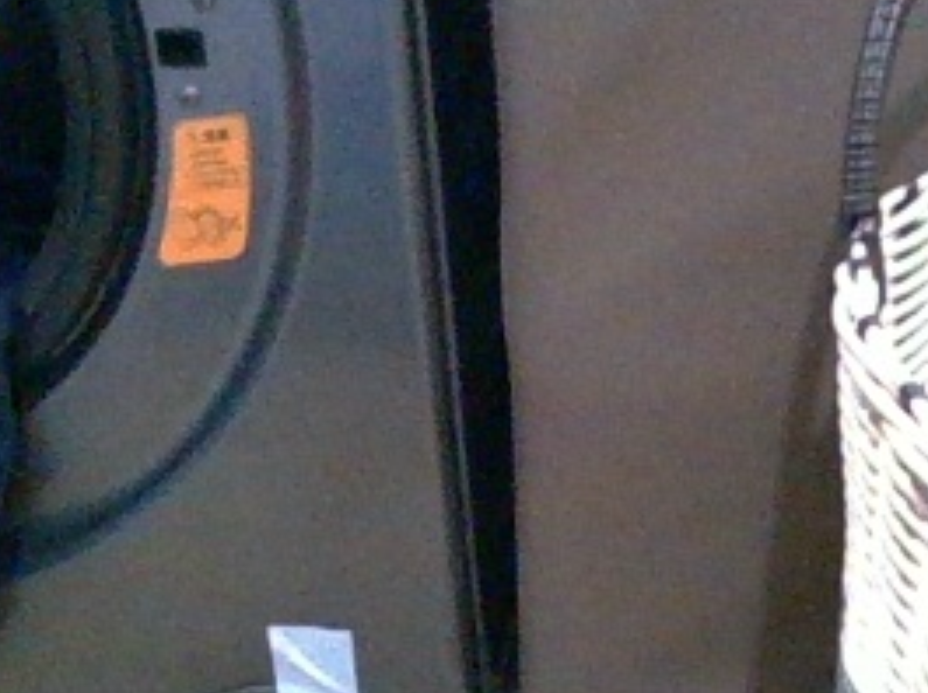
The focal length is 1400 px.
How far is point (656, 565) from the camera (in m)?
0.66
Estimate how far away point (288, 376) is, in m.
0.59
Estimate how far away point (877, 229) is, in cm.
47.4
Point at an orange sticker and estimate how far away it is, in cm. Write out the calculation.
Position in the image: (204, 218)
Endpoints: (206, 120), (206, 260)
Span in the image = 260 - 120 = 140 px
True span: about 5.7 cm
Distance from the camera = focal length * true span / span in the image = 1400 * 5.7 / 140 = 57.0 cm
